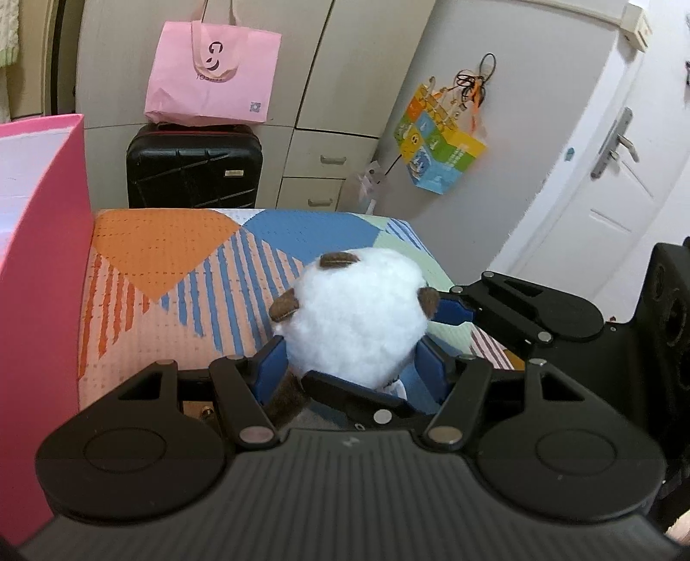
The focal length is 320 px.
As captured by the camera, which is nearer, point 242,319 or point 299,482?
point 299,482

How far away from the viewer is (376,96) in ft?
3.293

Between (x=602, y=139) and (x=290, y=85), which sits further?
(x=290, y=85)

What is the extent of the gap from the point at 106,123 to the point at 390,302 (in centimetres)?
95.5

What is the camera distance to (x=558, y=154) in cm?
56.4

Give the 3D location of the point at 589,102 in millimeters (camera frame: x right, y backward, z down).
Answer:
(512, -469, -348)

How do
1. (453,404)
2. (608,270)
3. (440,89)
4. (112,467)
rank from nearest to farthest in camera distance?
(112,467) → (453,404) → (440,89) → (608,270)

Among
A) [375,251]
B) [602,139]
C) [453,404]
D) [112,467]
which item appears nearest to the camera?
[112,467]

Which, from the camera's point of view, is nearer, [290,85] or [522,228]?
[522,228]

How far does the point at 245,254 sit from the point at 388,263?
16.7 cm

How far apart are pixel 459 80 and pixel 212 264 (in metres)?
0.808

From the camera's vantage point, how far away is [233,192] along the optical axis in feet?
2.525

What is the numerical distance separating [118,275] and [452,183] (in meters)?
0.799

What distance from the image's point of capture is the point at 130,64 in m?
0.570

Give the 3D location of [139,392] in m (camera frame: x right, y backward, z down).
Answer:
(-0.059, -0.073, 0.036)

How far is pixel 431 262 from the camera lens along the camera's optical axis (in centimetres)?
36.5

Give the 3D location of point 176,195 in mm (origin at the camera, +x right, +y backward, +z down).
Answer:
(-423, -699, -174)

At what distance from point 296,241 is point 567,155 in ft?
2.070

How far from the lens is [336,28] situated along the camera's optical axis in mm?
765

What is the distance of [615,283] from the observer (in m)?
1.134

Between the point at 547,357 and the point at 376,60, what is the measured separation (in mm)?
1053

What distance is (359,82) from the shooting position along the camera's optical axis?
3.069 ft

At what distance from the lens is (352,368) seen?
0.442 ft
